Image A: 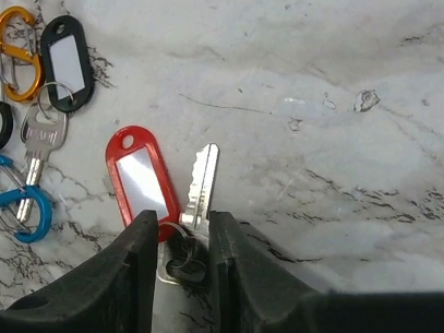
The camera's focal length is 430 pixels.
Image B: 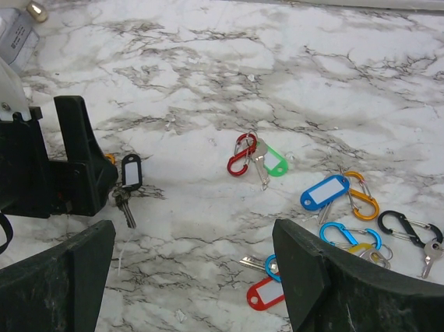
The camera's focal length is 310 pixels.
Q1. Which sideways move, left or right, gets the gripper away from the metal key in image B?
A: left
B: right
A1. A

